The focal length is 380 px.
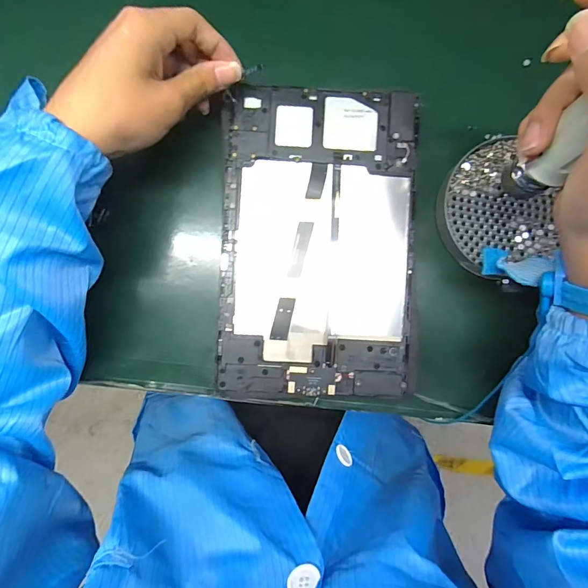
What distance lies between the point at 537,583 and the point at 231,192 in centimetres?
34.4

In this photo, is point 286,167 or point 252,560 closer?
point 252,560

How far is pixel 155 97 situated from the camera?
0.790ft

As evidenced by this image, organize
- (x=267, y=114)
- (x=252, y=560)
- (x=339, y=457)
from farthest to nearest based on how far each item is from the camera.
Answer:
(x=339, y=457) → (x=267, y=114) → (x=252, y=560)

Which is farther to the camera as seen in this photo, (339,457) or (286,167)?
(339,457)

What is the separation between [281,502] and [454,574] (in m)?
0.195

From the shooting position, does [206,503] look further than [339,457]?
No

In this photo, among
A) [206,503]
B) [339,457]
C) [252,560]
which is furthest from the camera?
[339,457]

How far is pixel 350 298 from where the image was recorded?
11.88 inches

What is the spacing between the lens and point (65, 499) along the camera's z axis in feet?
0.935

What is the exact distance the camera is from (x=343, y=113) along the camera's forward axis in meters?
0.307

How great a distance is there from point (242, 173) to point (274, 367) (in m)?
0.155

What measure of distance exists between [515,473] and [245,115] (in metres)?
0.345

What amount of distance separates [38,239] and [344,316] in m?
0.211

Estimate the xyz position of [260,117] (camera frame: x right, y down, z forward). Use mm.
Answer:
(-26, -139, 303)

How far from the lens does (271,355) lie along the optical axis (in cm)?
30.1

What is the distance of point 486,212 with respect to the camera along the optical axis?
1.056 feet

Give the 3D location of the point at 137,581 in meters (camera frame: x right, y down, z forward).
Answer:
(-0.087, 0.160, 0.214)

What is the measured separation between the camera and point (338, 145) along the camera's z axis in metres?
0.306

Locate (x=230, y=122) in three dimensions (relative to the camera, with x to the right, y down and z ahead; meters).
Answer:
(-0.050, -0.135, 0.303)

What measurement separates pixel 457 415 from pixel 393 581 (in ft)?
0.474

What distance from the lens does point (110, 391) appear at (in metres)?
1.033

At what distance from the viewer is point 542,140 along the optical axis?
0.197m
